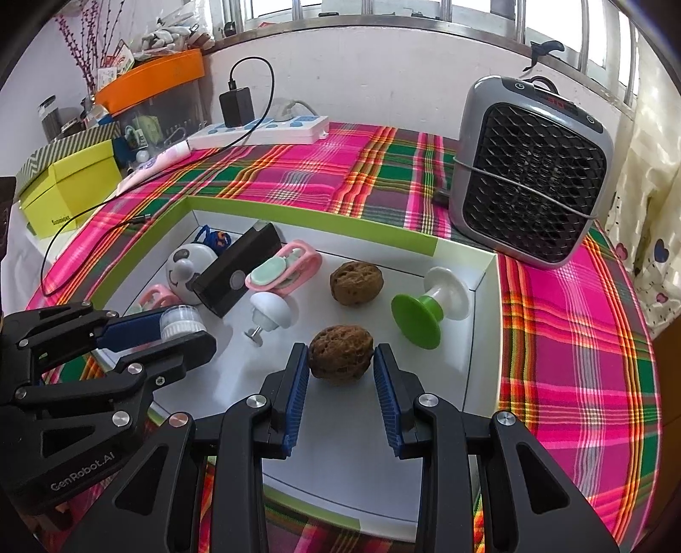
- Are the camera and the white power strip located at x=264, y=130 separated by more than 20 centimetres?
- Yes.
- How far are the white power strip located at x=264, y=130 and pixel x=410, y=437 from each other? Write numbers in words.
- Forty centimetres.
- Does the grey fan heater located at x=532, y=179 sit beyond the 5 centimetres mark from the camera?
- Yes.
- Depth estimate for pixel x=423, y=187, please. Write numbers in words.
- Twenty-four centimetres.
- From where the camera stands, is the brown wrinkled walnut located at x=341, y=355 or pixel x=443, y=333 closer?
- The brown wrinkled walnut located at x=341, y=355.
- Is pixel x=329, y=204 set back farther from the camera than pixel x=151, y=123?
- No.
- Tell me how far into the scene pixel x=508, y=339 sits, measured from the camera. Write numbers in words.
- Thirteen centimetres.
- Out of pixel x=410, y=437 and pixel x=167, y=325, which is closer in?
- Pixel x=410, y=437.
